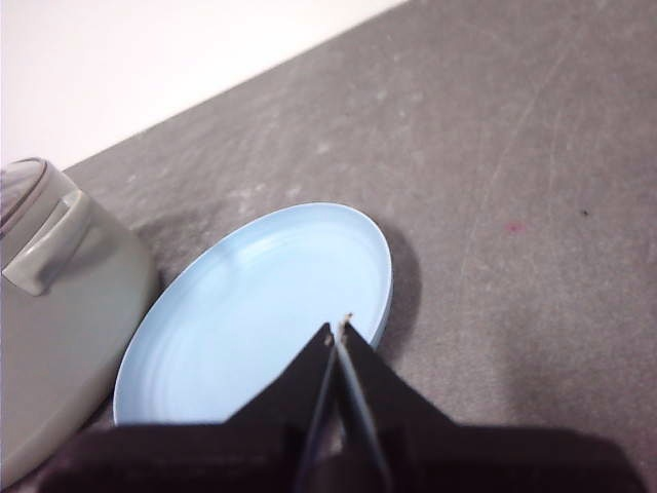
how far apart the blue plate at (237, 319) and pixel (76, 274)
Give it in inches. roughly 4.3 in
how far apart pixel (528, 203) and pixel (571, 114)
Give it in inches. roughly 3.5 in
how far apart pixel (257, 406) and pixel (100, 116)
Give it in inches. roughly 36.4 in
